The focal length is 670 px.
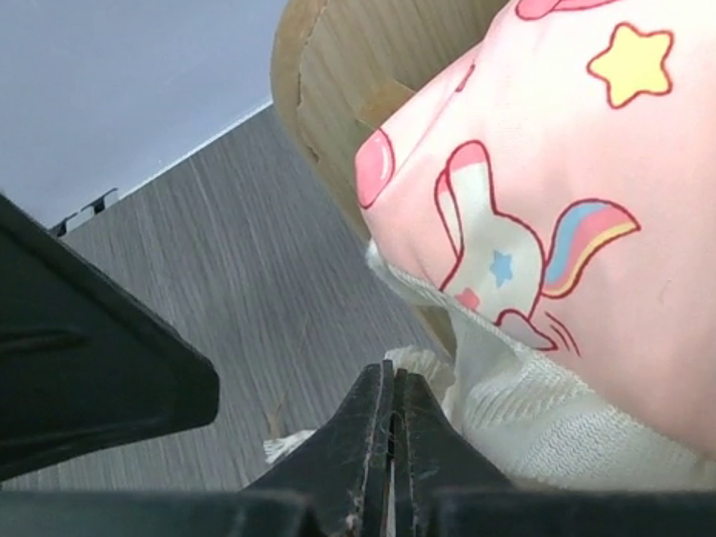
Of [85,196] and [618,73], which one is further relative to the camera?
[85,196]

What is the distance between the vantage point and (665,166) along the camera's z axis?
0.080 meters

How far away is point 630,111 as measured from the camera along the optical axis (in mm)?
84

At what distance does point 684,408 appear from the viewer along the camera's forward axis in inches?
3.10

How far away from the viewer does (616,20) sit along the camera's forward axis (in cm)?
8.8

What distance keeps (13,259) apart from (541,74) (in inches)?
3.71

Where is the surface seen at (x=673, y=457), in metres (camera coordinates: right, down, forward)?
(0.042, 0.025, 0.083)

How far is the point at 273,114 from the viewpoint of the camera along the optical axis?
0.382 m

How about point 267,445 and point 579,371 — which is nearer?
point 579,371

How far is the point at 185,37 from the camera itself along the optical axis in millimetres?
420

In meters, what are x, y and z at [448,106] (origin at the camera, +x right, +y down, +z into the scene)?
(0.015, -0.025, 0.106)

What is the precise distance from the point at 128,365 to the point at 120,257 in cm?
24.6

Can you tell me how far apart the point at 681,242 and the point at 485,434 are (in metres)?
0.042

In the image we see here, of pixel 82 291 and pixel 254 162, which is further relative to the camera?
pixel 254 162

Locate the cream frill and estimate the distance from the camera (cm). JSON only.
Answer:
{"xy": [552, 416], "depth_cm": 9.3}

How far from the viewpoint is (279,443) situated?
26.1cm

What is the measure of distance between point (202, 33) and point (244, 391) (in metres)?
0.241

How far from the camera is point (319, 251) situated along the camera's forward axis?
12.25 inches
